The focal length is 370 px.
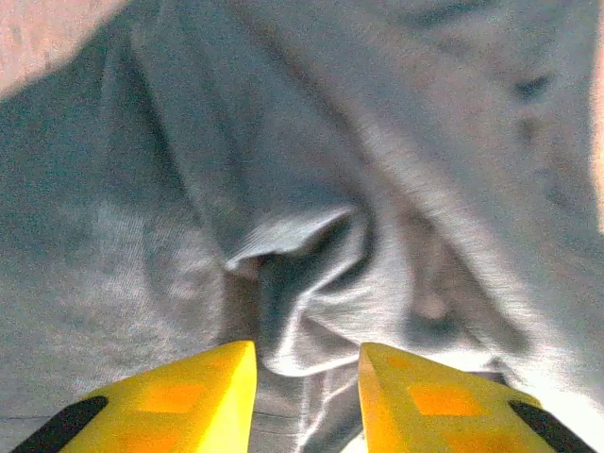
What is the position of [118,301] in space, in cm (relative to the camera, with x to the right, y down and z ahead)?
(-7.5, 3.1, 15.0)

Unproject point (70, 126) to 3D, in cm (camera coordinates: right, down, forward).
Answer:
(-8.4, -3.6, 13.2)

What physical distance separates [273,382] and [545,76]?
236 mm

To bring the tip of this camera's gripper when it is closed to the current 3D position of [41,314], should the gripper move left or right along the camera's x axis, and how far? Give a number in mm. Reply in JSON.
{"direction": "left", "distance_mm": 102}

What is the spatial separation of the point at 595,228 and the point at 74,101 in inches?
12.40

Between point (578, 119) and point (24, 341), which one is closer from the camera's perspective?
point (24, 341)

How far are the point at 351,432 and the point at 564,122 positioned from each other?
0.229 meters

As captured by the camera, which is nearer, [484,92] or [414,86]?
[414,86]

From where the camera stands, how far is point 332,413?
0.637 feet

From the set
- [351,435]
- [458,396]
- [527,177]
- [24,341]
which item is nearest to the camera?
[458,396]

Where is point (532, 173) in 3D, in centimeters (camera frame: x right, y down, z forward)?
(14.3, -3.3, 22.6)

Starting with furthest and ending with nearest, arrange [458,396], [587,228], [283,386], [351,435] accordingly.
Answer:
[587,228] > [351,435] > [283,386] > [458,396]

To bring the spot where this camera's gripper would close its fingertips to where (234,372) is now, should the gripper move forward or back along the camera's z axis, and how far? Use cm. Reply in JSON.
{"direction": "back", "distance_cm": 2.0}

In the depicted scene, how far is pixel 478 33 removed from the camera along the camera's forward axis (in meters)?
0.199

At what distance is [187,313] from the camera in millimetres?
159

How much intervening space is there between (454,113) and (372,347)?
153 millimetres

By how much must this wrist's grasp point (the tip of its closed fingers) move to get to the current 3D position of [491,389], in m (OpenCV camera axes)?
(0.033, -0.004, -0.027)

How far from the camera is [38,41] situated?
13.1 cm

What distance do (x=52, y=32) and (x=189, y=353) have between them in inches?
5.35

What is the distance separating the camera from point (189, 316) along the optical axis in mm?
159

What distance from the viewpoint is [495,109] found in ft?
0.674

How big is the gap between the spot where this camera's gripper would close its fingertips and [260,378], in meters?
0.090

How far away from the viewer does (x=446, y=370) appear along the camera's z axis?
0.241 ft

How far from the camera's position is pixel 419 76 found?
18.2cm

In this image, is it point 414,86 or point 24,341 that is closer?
point 24,341

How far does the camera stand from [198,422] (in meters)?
0.057

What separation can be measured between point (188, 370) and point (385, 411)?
0.128 feet
